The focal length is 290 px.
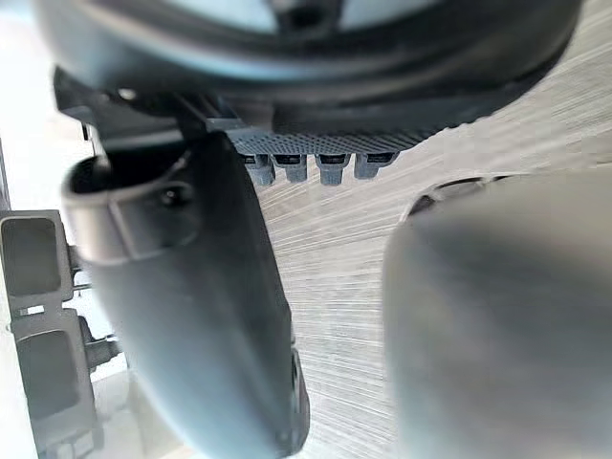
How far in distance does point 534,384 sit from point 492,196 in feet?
0.341

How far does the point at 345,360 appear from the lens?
0.783 metres

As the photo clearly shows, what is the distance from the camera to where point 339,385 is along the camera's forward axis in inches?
31.70

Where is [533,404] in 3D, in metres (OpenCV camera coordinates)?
(0.116, 0.090, 0.152)

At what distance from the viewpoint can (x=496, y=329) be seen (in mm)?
125

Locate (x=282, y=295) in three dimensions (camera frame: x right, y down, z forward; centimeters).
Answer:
(-0.7, 1.4, 6.5)

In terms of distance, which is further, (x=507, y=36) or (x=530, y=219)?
(x=530, y=219)

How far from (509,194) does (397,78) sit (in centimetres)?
14.7

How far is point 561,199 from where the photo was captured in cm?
15.6

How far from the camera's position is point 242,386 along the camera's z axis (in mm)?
57

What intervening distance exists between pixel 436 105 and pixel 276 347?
0.057m

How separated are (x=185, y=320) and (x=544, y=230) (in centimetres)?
16.4

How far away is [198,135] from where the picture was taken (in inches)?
1.99

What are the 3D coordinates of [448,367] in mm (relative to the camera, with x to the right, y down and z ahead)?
(60, 60, 131)

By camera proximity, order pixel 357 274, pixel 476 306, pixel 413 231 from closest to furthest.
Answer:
pixel 476 306 < pixel 413 231 < pixel 357 274

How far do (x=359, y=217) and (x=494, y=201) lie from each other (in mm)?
532

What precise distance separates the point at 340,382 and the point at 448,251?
0.760m

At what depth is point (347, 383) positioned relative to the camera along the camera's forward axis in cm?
78.9

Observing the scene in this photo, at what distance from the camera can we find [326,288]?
79.6 cm

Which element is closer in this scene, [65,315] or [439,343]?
[439,343]

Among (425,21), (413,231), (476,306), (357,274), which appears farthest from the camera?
(357,274)

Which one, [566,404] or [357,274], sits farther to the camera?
[357,274]

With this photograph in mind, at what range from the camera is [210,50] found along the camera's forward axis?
40 millimetres
